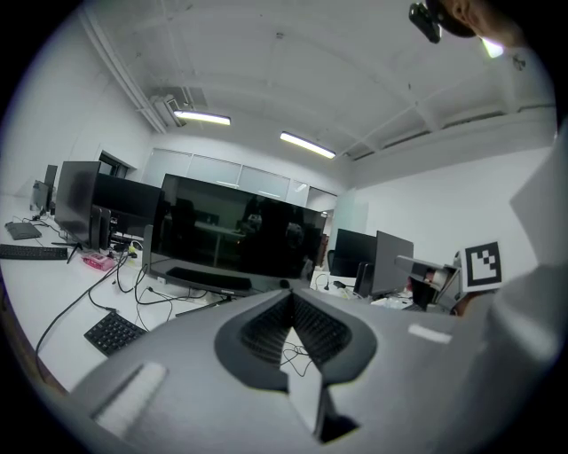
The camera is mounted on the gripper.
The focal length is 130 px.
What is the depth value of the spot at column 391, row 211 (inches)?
In this image, the depth of the spot at column 391, row 211 is roughly 84.0 inches.
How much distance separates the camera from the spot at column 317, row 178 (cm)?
The spot at column 317, row 178 appears at a camera distance of 319.7 centimeters.
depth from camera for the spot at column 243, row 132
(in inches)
Measured from the camera, the spot at column 243, row 132 is 104.6 inches away.
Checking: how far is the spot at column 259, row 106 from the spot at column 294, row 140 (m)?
The segment joining the spot at column 259, row 106 and the spot at column 294, row 140 has a length of 1.195 meters.
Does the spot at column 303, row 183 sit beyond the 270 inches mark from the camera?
no
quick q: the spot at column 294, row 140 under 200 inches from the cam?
yes
